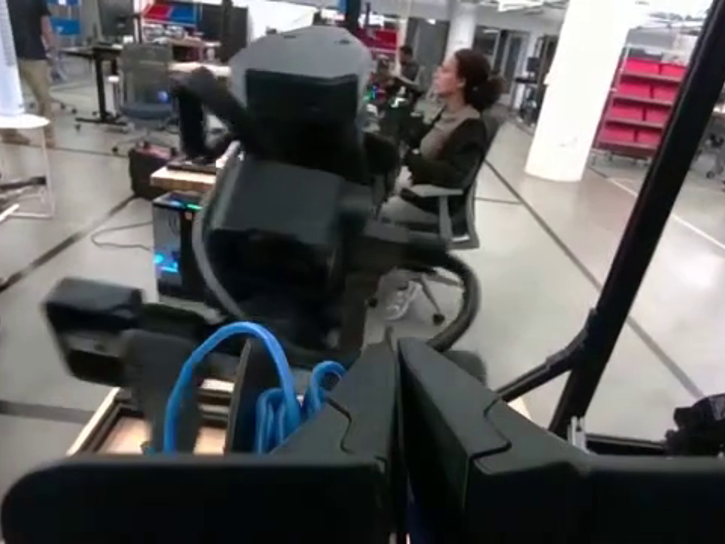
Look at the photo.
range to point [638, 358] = 261.6 cm
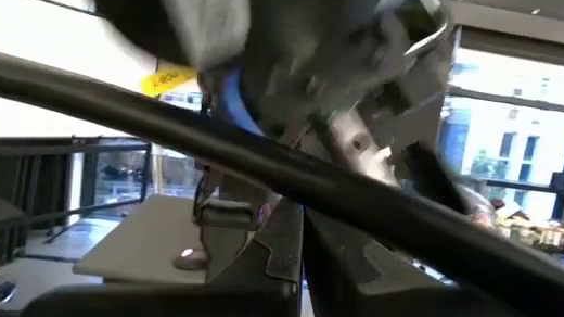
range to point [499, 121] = 344.6 cm
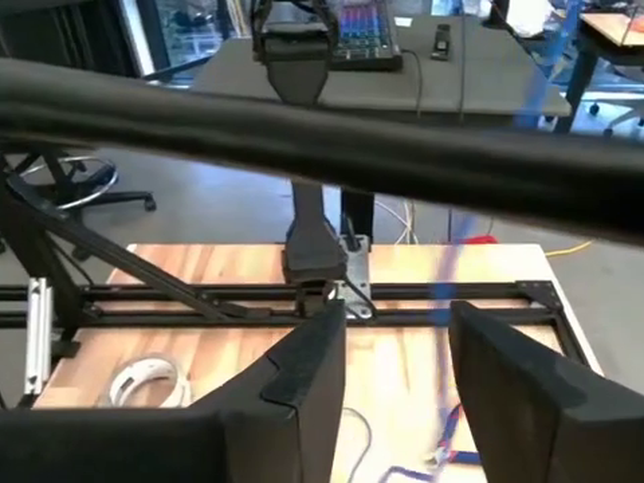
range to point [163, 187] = 232.5 cm
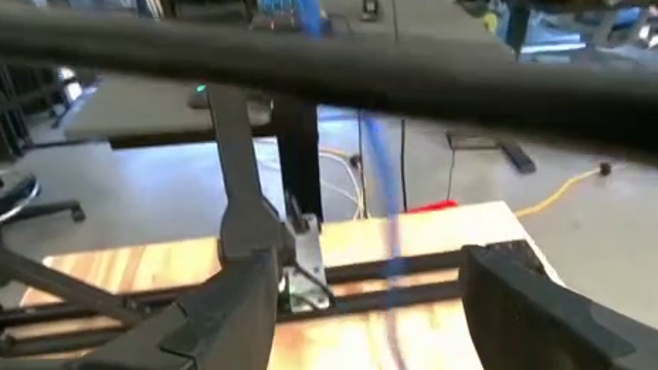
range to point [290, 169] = 83.6 cm
